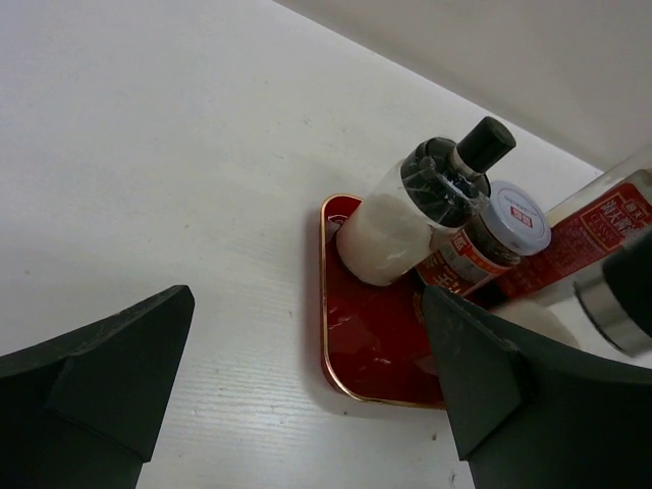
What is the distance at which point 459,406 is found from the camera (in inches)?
4.45

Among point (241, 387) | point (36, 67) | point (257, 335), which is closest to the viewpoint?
point (241, 387)

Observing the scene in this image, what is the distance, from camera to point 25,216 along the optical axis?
0.748 feet

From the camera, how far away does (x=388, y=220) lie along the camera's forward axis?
267mm

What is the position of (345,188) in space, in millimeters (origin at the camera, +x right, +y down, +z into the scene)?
(25, -56, 367)

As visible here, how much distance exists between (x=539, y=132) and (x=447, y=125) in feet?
0.877

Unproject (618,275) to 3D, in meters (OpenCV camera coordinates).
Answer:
(0.141, 0.012, 0.184)

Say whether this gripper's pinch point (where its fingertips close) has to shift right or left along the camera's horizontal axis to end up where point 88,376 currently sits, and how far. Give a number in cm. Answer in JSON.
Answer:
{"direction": "left", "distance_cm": 4.4}

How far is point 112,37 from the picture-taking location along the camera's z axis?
1.101 feet

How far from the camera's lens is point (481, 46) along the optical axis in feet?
1.865

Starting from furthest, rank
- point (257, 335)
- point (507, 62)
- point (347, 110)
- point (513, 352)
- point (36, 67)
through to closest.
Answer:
1. point (507, 62)
2. point (347, 110)
3. point (36, 67)
4. point (257, 335)
5. point (513, 352)

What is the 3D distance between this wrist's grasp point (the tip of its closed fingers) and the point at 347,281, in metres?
0.162

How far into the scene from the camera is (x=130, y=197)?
26.5 cm

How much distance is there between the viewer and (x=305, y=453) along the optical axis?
0.751ft

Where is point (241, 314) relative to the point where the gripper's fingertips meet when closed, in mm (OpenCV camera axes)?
(-45, 25, 107)

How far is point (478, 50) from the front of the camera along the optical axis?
574 mm

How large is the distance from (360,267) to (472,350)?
0.199m

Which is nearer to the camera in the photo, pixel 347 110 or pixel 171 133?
pixel 171 133

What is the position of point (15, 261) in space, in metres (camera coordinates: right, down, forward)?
(-0.164, 0.006, 0.213)

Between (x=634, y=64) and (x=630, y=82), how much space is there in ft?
0.097

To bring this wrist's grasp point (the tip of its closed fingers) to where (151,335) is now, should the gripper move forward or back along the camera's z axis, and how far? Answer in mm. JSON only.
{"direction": "back", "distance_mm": 35}

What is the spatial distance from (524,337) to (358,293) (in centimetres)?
21.6

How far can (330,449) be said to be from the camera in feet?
0.778

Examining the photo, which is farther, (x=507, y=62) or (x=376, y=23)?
(x=507, y=62)

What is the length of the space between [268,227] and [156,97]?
14.4cm

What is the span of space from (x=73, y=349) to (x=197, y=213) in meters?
0.205

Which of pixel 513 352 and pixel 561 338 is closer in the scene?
pixel 513 352
